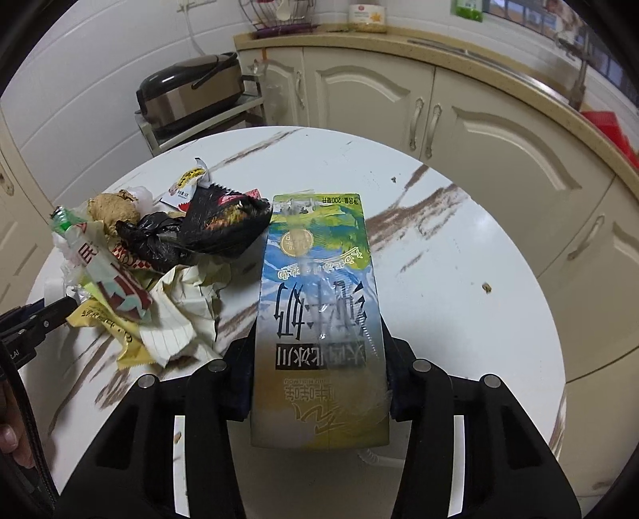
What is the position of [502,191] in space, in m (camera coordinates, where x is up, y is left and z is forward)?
(0.146, -0.411, 0.421)

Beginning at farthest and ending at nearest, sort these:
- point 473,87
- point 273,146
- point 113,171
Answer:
point 113,171 > point 473,87 > point 273,146

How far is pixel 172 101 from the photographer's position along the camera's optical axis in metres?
0.538

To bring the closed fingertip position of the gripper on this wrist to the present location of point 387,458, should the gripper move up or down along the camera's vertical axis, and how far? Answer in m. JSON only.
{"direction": "down", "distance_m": 0.060}

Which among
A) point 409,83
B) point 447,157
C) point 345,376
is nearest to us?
point 345,376

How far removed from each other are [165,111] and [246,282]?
0.741m

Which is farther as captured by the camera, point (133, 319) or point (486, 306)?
point (486, 306)

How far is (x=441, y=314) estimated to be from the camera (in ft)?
0.422

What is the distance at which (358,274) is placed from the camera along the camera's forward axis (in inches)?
3.97

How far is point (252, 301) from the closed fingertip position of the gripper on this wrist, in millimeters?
44

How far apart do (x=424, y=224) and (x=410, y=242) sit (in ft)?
0.073

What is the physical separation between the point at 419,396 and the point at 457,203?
0.559ft

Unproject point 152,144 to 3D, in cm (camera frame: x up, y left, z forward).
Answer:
(35.7, 52.0, 59.1)

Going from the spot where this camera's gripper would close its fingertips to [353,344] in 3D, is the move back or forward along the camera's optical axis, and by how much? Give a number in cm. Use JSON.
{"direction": "back", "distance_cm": 4.4}

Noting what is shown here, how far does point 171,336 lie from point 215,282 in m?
0.045

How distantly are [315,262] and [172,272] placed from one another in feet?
0.260

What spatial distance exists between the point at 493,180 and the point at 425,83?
0.261m

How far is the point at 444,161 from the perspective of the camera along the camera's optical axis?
0.501m

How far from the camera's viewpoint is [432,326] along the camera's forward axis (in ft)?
0.410

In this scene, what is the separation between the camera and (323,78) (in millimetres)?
596

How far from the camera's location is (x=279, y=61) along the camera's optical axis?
0.661 m

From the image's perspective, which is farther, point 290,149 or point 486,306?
point 290,149

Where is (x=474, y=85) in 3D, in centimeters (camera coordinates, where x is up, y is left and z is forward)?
(33.5, -30.5, 31.9)

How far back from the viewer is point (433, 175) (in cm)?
20.5

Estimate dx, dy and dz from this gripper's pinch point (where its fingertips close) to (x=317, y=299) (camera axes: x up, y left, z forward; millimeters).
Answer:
(20, 1, -33)

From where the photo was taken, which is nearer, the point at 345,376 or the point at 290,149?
the point at 345,376

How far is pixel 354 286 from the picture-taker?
3.87 inches
